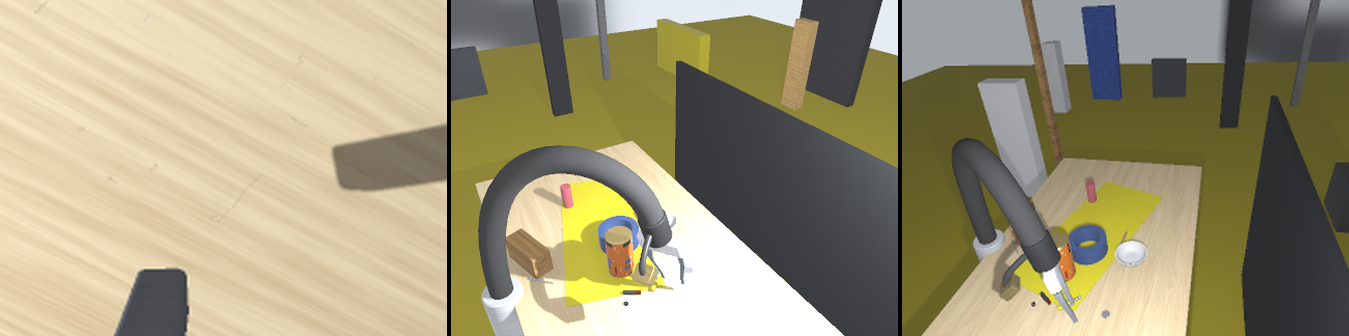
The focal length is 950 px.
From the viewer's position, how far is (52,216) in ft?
0.635

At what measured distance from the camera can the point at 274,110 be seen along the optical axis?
0.557ft

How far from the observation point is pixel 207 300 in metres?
0.199

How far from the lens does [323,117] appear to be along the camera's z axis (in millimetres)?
169
